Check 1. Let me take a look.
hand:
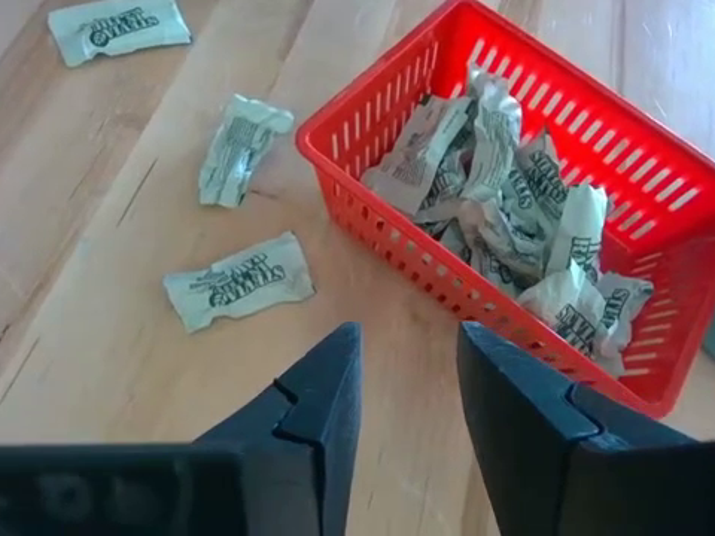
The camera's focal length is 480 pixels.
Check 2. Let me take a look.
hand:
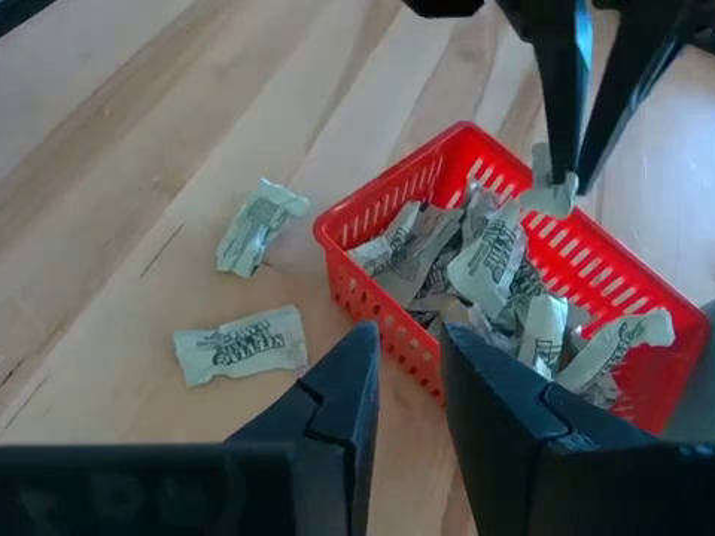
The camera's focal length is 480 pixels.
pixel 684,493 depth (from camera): 38 mm
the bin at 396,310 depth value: 182 mm
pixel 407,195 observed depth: 238 mm
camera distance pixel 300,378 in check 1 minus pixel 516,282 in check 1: -109 mm
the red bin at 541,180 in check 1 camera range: 206 mm
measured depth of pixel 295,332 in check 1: 195 mm
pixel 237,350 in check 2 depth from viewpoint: 209 mm
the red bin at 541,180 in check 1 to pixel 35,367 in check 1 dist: 210 mm
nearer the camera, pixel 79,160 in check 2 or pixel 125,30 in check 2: Pixel 79,160 in check 2
